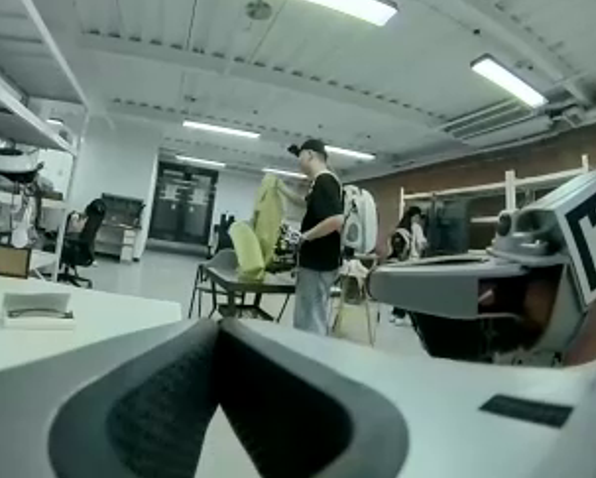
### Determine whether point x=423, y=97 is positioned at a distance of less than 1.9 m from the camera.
No

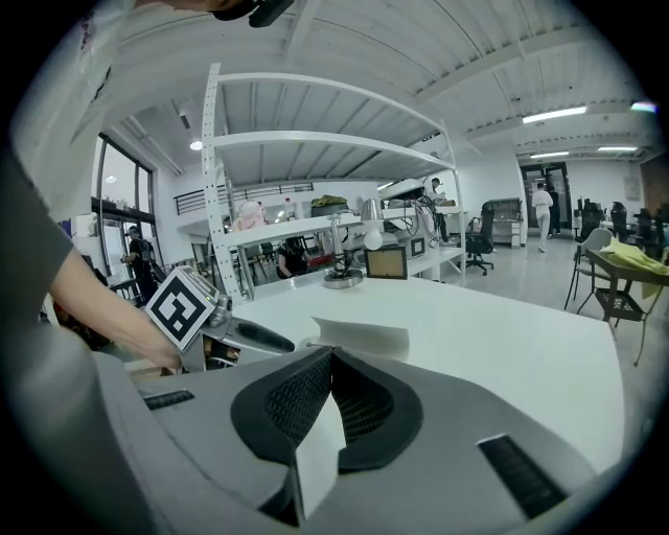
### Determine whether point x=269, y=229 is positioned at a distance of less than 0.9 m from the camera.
Yes

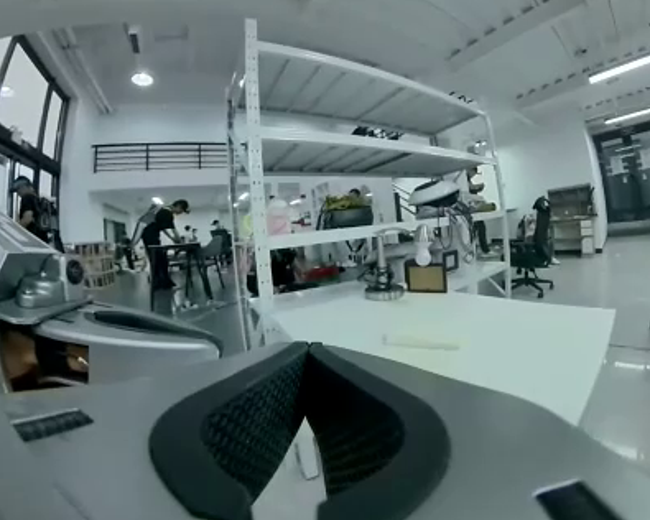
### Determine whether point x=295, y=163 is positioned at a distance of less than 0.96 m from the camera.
No

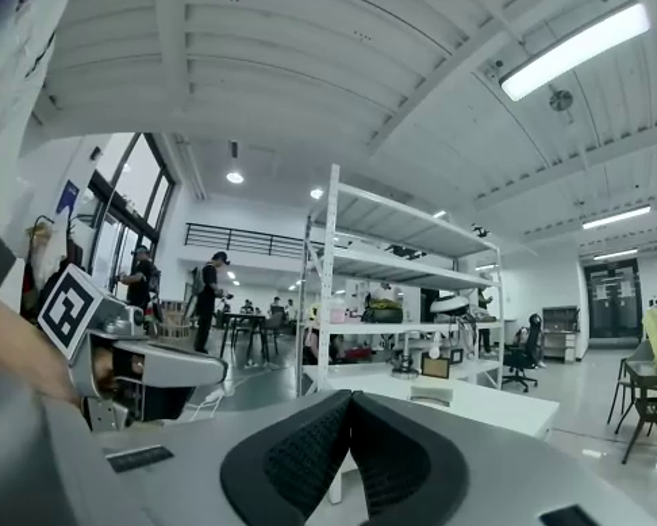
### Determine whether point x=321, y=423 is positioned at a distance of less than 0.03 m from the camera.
No

